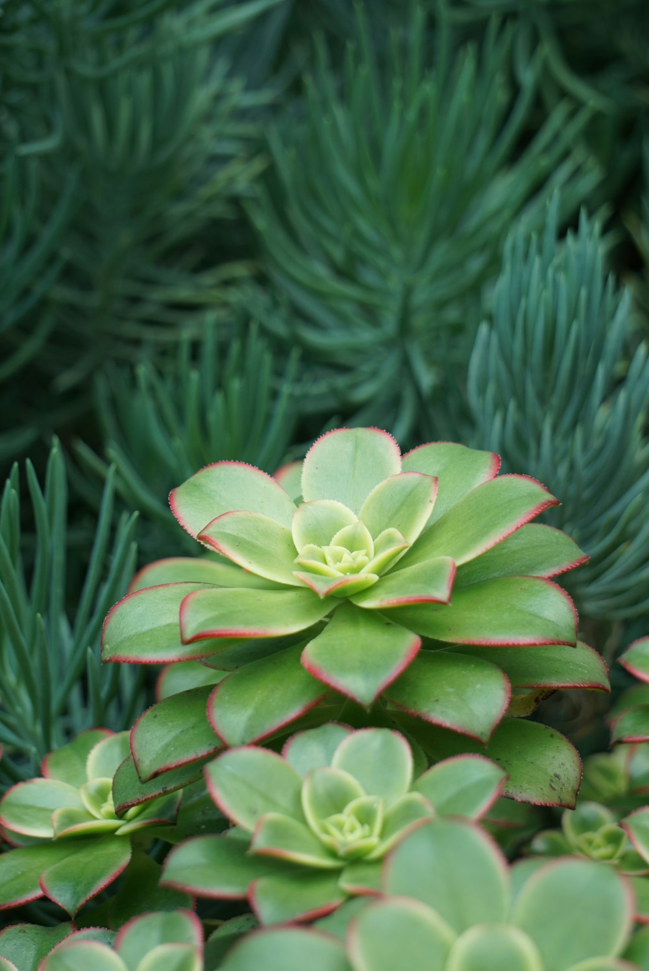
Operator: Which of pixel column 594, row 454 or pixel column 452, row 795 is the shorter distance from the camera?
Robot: Pixel column 452, row 795.
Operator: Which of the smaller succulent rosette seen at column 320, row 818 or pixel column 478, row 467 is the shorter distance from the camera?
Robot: The smaller succulent rosette seen at column 320, row 818.
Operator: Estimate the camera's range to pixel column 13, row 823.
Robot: 48.3 cm, roughly.
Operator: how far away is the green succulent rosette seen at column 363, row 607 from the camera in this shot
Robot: Roughly 47.4 cm.
